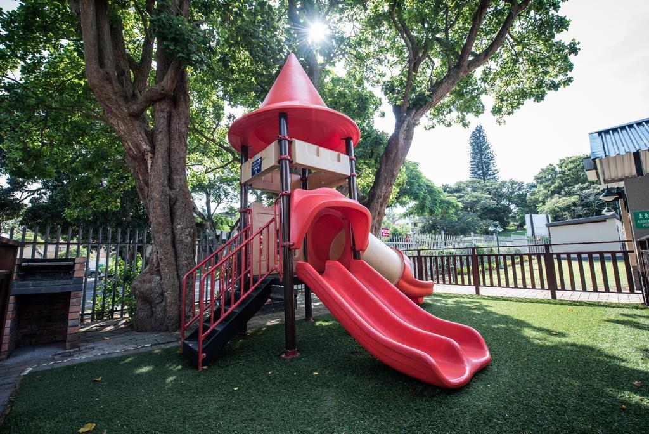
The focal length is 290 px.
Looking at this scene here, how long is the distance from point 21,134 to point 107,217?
38.9 feet

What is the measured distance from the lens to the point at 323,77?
10.2 m

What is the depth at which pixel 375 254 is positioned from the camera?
5.54 meters

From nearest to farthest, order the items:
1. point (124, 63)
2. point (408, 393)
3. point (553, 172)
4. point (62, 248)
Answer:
1. point (408, 393)
2. point (124, 63)
3. point (62, 248)
4. point (553, 172)

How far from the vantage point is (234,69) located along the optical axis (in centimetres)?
813

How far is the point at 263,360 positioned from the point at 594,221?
24040mm

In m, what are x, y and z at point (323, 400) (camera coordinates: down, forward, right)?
(1.70, 2.64, -0.01)

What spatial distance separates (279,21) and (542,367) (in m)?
10.3

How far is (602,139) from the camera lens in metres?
7.06

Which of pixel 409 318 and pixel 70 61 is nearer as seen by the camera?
pixel 409 318

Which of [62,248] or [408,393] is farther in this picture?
[62,248]

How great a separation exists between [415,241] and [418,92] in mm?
7036

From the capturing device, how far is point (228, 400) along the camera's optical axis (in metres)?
2.73

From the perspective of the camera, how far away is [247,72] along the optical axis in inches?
320

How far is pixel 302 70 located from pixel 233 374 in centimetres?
524

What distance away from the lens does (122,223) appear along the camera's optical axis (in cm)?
1853

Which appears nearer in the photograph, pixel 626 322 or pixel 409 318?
pixel 409 318

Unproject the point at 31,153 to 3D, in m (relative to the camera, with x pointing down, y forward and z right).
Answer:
(-1.77, 7.99, -8.22)

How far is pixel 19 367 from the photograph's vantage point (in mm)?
3727

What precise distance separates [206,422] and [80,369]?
2.50 meters

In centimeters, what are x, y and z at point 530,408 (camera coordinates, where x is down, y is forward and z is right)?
(154, 230, 166)

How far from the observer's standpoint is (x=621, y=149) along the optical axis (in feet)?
19.2

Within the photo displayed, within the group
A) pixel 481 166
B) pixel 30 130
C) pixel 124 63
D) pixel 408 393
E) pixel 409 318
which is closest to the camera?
pixel 408 393
